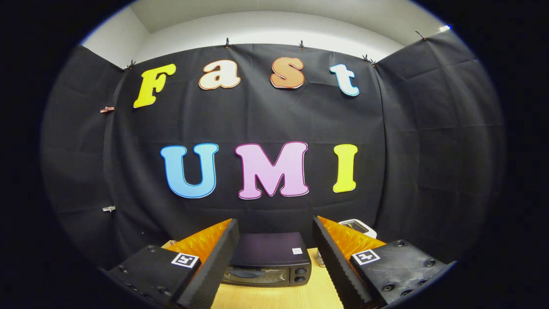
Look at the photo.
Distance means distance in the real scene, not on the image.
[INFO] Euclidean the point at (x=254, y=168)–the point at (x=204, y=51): 954 mm
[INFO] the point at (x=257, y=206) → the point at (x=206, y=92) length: 748 mm
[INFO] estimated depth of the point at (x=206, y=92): 758 mm
